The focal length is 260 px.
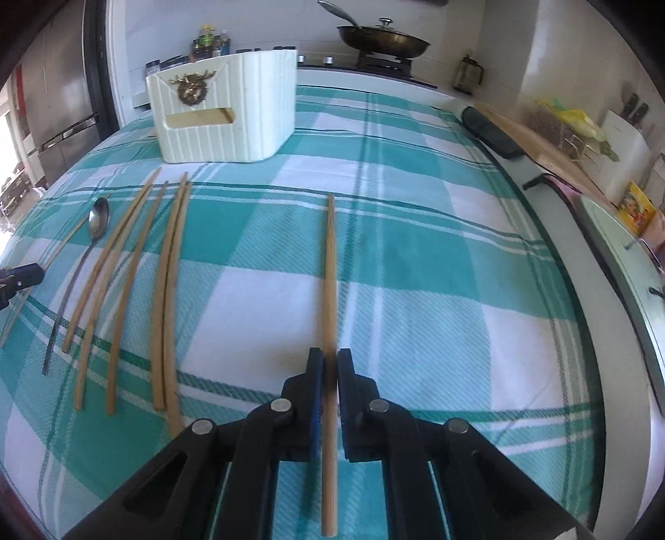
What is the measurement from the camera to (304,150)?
0.27 m

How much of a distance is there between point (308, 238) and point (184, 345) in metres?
0.11

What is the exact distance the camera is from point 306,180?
22.6cm

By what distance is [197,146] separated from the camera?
0.747ft

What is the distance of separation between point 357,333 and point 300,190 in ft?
0.47

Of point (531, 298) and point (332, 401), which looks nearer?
point (332, 401)

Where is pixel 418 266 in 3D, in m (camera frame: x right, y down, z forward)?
(0.064, -0.015, 0.172)

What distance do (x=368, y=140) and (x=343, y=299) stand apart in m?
0.26

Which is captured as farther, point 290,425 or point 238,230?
point 238,230

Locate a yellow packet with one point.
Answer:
(636,205)

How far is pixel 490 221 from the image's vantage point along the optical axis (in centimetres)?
21.7

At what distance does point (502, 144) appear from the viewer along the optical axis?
27.6 cm

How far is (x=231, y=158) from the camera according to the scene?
239mm

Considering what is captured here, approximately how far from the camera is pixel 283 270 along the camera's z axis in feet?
0.53

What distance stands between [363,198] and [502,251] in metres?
0.14

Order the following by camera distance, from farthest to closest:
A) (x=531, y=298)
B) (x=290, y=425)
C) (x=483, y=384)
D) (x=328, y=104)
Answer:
1. (x=328, y=104)
2. (x=531, y=298)
3. (x=483, y=384)
4. (x=290, y=425)

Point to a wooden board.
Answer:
(538, 141)

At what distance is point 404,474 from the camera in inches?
1.80

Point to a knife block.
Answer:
(623,132)

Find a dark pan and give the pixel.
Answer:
(382,40)

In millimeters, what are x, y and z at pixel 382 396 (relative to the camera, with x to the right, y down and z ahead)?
(27, 55, 119)
